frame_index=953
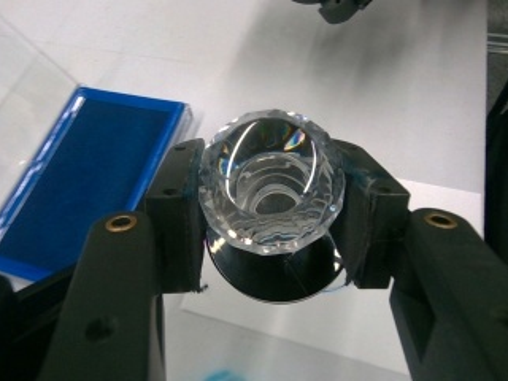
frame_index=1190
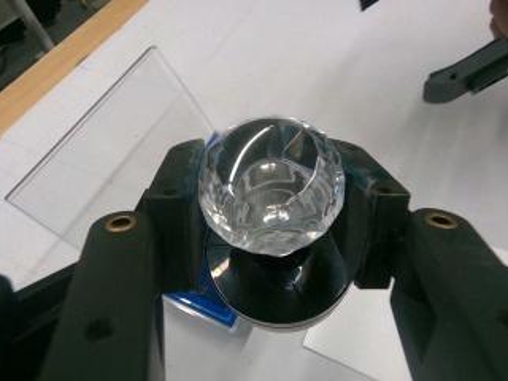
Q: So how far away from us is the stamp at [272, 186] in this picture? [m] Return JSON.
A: {"estimate_m": 0.100}
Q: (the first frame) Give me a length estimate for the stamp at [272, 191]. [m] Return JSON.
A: {"estimate_m": 0.060}
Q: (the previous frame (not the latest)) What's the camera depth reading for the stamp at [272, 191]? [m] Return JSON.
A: {"estimate_m": 0.102}
